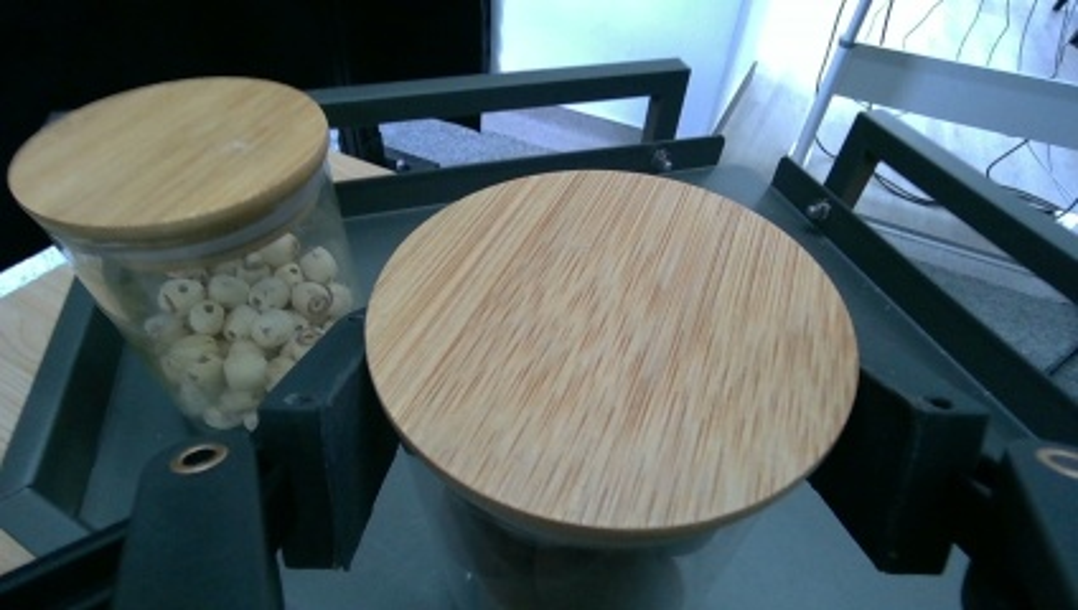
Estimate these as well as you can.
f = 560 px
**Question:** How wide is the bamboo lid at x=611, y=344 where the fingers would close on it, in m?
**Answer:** I'd put it at 0.052 m.

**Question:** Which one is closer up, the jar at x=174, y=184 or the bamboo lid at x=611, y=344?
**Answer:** I'd say the bamboo lid.

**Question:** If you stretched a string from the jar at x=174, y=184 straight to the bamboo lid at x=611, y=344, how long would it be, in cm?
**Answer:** I get 10.1 cm.

